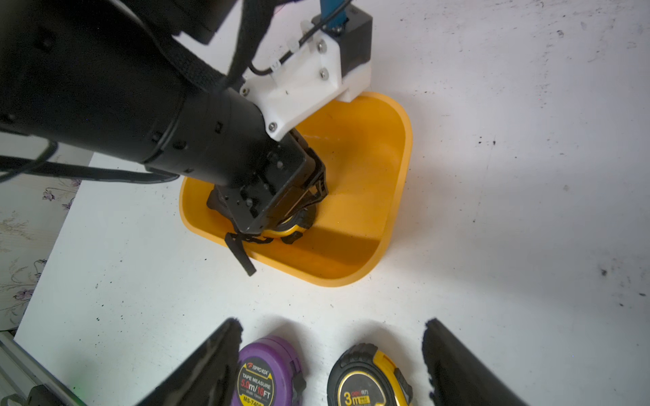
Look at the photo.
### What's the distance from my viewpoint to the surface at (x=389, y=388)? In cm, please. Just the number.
16.7

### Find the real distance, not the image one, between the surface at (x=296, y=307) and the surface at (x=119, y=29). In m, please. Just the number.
0.234

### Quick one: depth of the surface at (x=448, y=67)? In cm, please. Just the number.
25.6

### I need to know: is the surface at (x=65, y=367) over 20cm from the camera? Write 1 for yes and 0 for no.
1

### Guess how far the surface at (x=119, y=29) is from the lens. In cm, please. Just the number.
8.6

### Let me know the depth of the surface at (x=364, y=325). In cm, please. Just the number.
21.5

